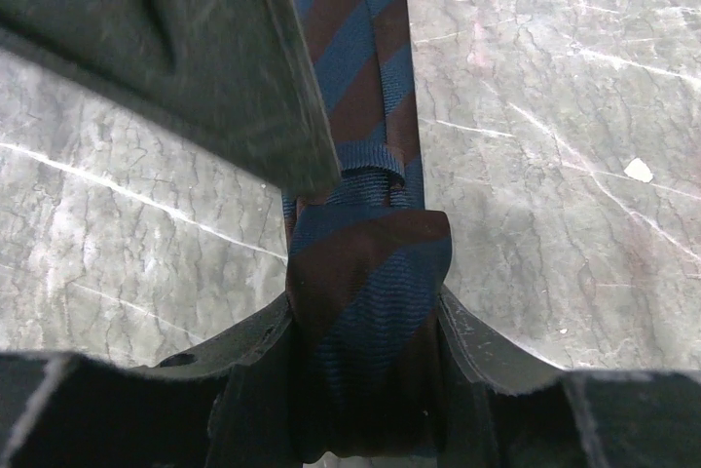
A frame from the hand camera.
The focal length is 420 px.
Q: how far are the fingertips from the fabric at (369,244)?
Around 3.4 cm

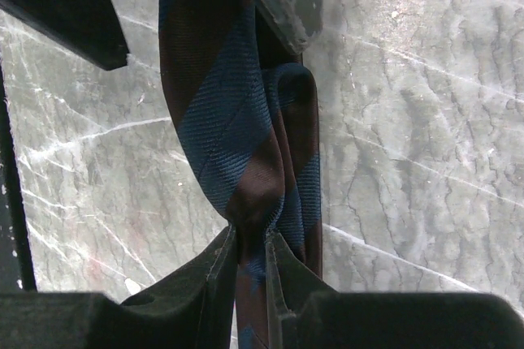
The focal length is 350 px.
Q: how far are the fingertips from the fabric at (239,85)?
Around 6.4 cm

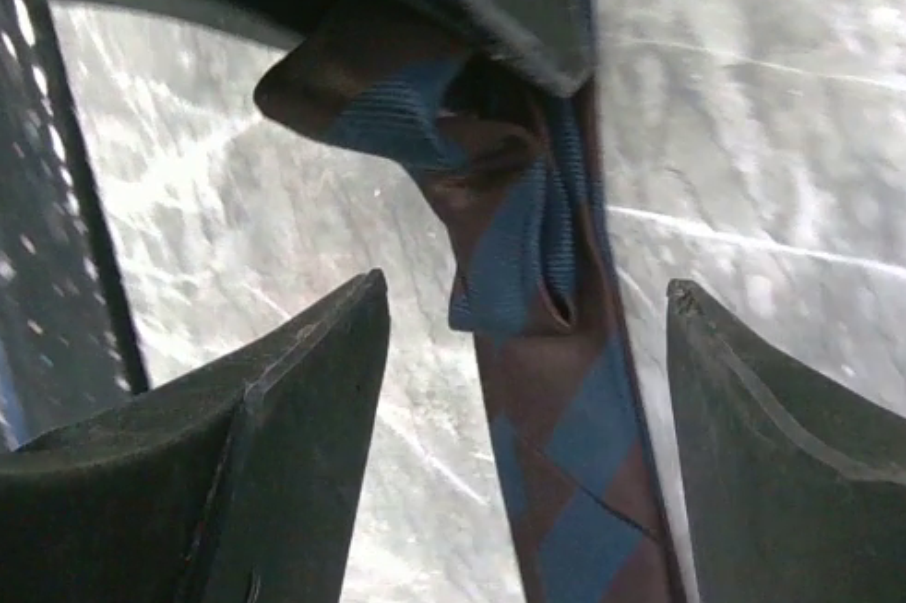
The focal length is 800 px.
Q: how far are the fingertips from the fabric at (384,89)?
Around 4.5 cm

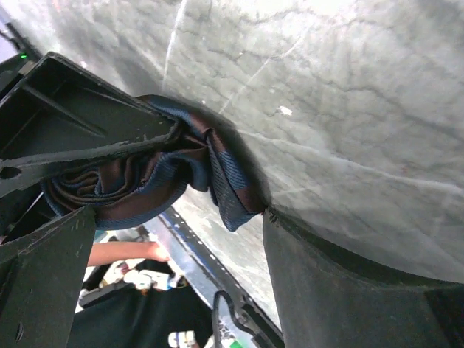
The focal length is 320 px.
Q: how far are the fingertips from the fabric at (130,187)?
Around 2.6 cm

